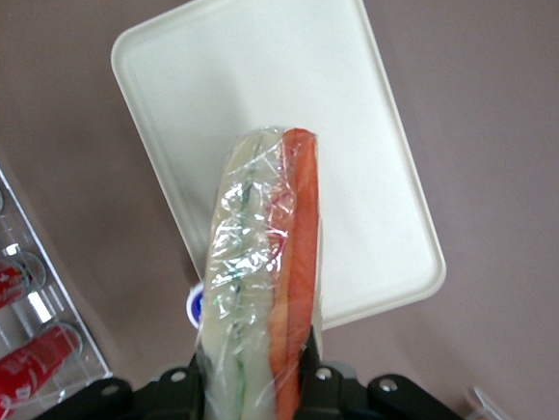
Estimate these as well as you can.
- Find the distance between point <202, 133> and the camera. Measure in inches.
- 16.3 in.
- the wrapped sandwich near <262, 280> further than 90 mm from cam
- Yes.
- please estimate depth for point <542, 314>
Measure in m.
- 0.419 m.
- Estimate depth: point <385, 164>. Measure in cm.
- 40.3 cm.
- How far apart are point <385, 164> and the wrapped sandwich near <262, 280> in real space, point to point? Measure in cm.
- 30.9 cm.
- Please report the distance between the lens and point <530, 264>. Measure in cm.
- 41.0 cm.
